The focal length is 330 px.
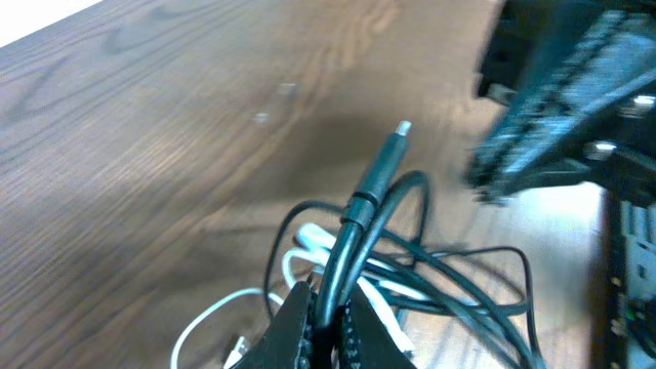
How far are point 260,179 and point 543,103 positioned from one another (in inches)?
11.26

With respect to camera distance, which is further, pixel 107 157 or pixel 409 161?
pixel 409 161

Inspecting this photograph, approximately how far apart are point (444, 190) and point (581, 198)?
0.634ft

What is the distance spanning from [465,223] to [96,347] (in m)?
0.360

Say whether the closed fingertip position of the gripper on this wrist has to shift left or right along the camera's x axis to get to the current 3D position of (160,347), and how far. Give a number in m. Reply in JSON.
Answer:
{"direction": "left", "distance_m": 0.132}

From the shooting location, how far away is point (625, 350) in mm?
303

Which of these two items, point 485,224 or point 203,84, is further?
point 203,84

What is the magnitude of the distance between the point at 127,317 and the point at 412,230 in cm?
27.3

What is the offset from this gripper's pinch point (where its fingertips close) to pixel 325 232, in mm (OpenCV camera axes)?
(-4, 13, 233)

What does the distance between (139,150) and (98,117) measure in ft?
0.219

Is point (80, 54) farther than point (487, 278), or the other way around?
point (80, 54)

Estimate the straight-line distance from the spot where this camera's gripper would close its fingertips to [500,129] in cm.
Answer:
7.9

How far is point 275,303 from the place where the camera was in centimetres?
29.0

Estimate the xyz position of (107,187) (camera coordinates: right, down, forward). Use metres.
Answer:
(-0.217, 0.002, 0.321)

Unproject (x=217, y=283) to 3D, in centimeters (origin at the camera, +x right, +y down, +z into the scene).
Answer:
(-9.9, 8.6, 29.1)

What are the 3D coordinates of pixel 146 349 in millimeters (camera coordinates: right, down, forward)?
(-143, 128, 256)

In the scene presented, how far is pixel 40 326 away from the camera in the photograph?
25.2 centimetres

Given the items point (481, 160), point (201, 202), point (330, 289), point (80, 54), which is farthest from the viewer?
point (80, 54)

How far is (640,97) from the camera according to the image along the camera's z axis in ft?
0.362

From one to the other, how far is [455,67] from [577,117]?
1.546 feet

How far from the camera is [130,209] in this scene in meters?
0.313

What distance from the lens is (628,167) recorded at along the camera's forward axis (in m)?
0.132

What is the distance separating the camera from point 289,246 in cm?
32.1

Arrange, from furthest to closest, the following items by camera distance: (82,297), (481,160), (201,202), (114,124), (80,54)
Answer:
(80,54)
(114,124)
(201,202)
(82,297)
(481,160)

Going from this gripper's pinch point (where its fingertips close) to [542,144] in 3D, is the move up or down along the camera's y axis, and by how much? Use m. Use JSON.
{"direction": "up", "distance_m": 0.047}

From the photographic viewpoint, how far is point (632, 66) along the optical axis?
108mm

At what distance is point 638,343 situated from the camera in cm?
30.2
